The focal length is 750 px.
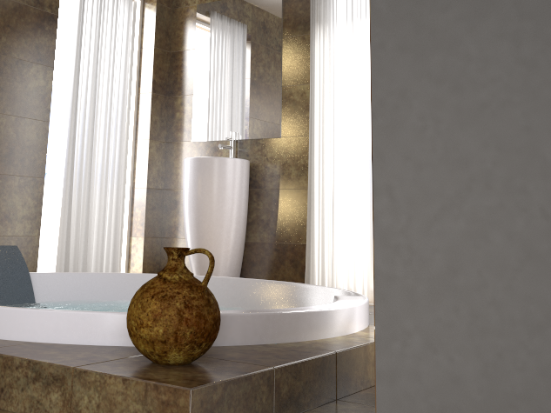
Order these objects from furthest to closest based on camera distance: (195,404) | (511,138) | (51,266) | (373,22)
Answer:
1. (51,266)
2. (195,404)
3. (373,22)
4. (511,138)

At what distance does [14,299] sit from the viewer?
3.43 m

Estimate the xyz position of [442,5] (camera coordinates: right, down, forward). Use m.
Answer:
(0.17, -0.20, 0.74)

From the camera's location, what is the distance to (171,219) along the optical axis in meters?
5.71

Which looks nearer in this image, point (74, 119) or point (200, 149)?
point (74, 119)

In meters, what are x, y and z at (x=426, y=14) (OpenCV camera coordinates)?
(0.15, -0.19, 0.74)

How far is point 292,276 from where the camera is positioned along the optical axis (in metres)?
5.18

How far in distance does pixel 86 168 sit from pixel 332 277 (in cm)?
174

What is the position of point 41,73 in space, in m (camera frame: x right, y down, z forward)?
(-1.49, -0.83, 4.65)

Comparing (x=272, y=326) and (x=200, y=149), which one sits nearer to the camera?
(x=272, y=326)

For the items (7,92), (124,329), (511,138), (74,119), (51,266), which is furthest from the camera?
(51,266)

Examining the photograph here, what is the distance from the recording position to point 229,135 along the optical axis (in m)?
5.47

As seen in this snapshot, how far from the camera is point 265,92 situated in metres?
5.32

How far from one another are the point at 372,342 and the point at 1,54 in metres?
3.04

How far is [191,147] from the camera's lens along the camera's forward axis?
5644 mm

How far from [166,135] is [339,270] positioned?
5.72 ft

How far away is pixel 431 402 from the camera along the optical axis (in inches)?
29.1

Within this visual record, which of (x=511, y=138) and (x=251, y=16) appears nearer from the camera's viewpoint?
(x=511, y=138)

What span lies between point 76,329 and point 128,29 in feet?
11.7

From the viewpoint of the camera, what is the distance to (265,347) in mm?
2227

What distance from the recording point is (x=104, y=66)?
16.8ft

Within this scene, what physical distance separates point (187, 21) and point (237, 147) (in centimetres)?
112

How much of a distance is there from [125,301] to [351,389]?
171 centimetres
